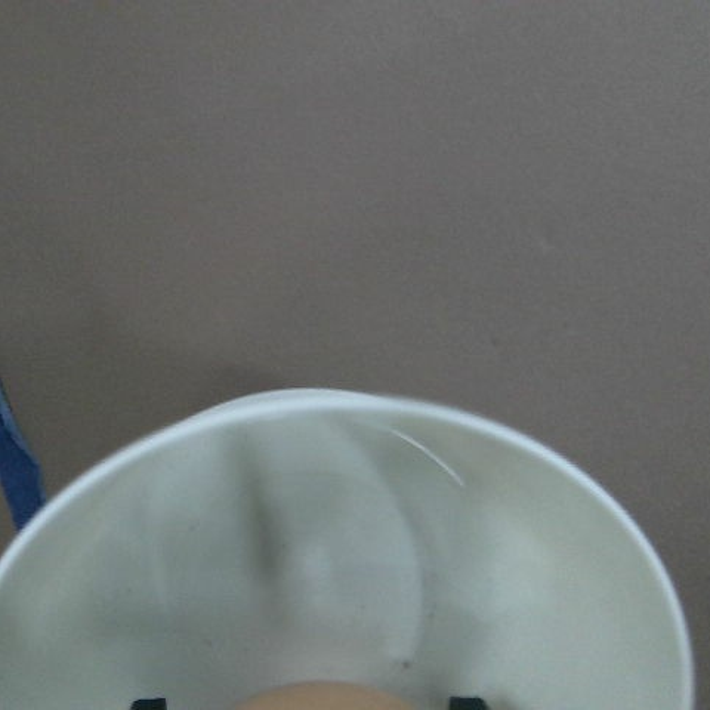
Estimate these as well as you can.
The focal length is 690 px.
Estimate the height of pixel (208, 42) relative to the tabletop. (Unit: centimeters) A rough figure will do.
0 centimeters.
